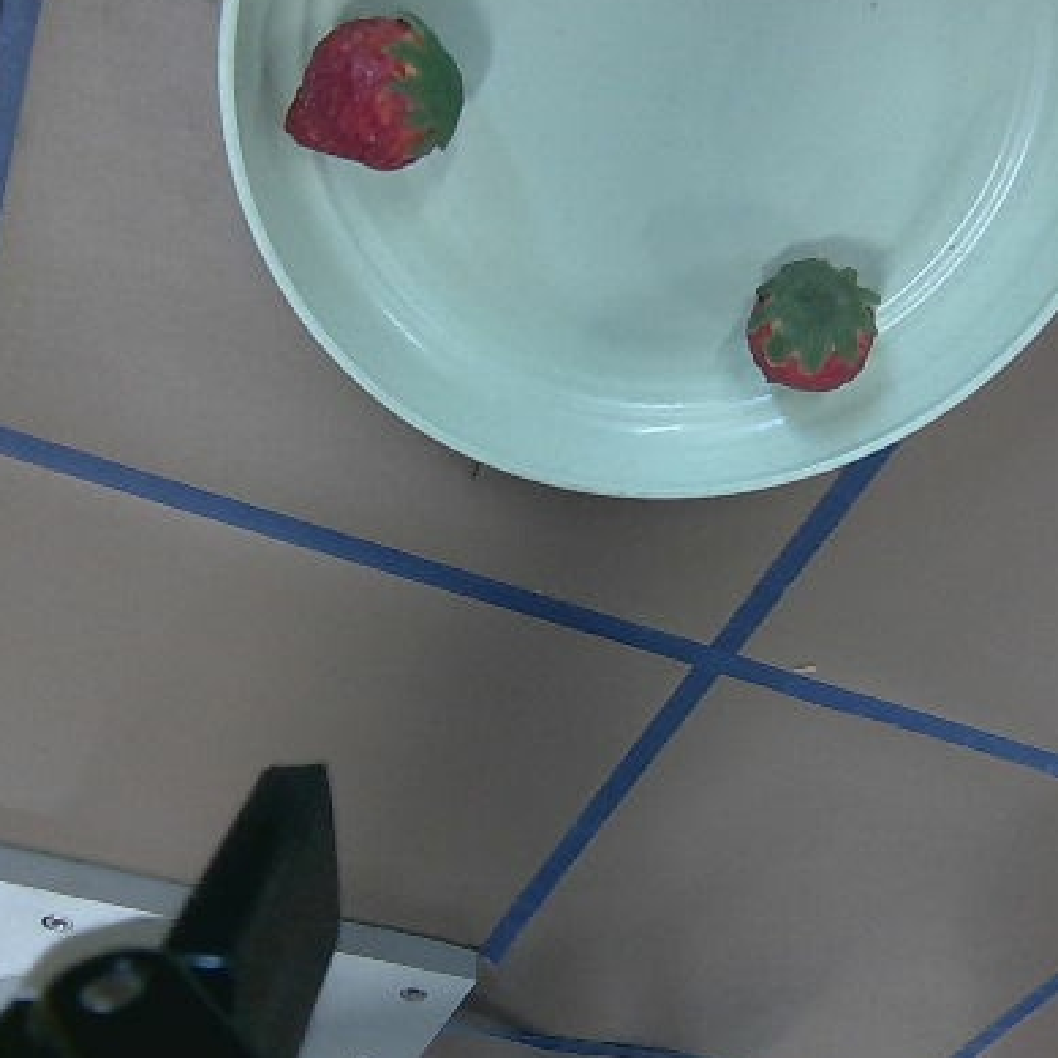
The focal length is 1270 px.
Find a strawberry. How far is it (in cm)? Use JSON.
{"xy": [376, 101], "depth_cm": 25.4}
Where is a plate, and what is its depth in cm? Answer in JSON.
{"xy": [746, 47], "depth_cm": 27.7}
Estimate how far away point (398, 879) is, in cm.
47.9
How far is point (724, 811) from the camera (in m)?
0.461
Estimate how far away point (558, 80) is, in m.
0.279
